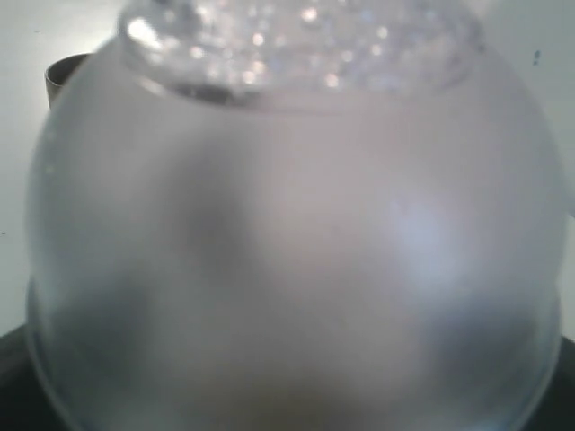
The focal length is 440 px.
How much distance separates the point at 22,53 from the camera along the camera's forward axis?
55.2 centimetres

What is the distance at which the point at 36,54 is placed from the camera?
550 millimetres

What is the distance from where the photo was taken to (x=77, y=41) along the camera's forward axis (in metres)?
0.583

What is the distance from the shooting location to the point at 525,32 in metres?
0.388

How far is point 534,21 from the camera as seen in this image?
1.240ft

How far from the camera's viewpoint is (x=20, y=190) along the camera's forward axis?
1.174ft

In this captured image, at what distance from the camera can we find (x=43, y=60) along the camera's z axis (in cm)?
53.8
